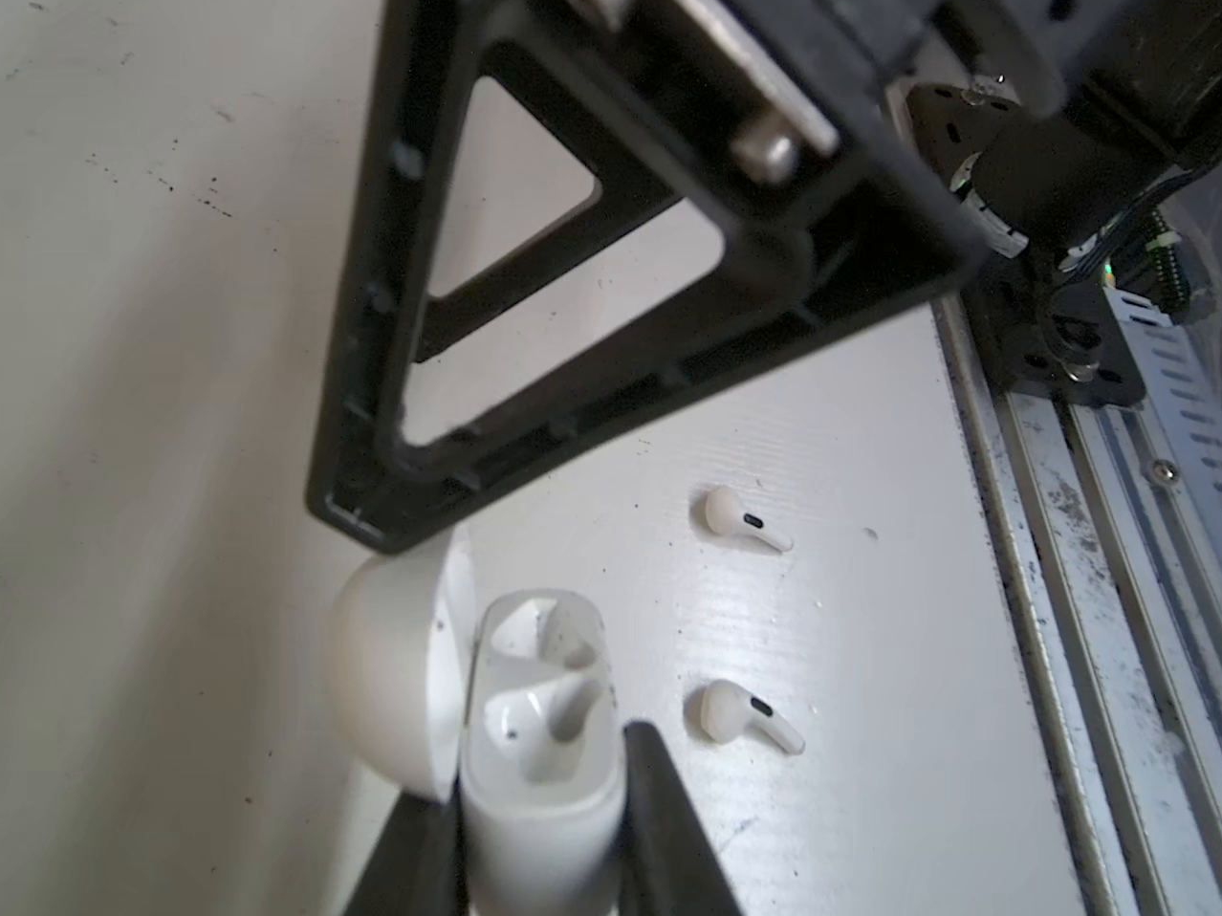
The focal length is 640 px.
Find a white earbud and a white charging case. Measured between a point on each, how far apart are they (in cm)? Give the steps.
White earbud: pixel (734, 708), depth ≈ 19.1 cm
White charging case: pixel (473, 704), depth ≈ 8.0 cm
Difference in the image plane ≈ 8.3 cm
Depth difference = 19.1 - 8.0 = 11.1 cm
Distance = sqrt(difference in the image plane^2 + depth difference^2) = sqrt(8.3^2 + 11.1^2) = 13.9 cm
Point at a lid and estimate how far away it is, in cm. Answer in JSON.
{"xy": [403, 617], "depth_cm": 8.2}
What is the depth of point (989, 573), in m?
0.238
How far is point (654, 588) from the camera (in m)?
0.215
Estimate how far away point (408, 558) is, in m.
0.092
